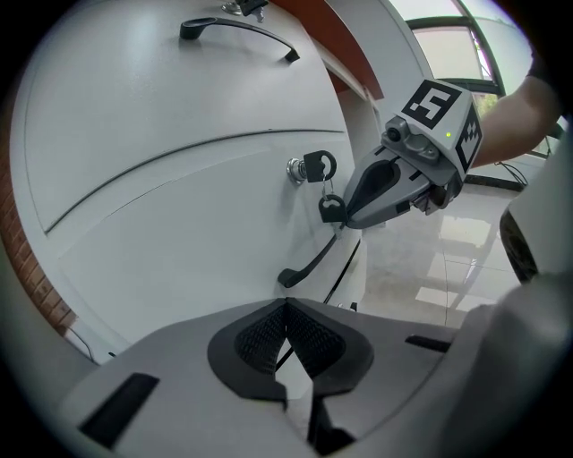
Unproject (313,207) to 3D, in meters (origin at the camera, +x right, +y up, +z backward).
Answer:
(0.028, 0.023, -0.138)

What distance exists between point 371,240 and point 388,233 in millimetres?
117

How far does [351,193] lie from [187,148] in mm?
161

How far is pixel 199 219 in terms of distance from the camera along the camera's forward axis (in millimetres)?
65

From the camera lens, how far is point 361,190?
0.14m

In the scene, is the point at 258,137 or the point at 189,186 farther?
the point at 258,137

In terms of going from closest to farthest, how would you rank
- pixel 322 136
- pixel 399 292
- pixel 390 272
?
pixel 322 136
pixel 399 292
pixel 390 272

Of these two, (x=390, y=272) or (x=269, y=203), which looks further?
(x=390, y=272)

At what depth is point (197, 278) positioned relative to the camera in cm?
6.5

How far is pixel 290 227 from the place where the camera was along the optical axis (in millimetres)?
123

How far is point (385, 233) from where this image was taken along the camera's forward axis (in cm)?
63.7

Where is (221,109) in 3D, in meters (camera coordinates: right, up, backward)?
(-0.040, 0.075, -0.063)

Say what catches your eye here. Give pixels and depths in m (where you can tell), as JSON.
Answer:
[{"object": "black handle", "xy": [305, 271]}, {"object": "dangling key", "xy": [328, 207]}, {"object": "key lock", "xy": [307, 166], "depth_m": 0.111}]

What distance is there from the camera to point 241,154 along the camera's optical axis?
0.08 metres

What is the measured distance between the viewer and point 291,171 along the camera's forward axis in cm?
11.8

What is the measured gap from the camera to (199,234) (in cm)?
6.5

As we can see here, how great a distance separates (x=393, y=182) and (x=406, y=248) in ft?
1.95

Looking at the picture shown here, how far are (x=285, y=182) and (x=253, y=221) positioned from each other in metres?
0.04
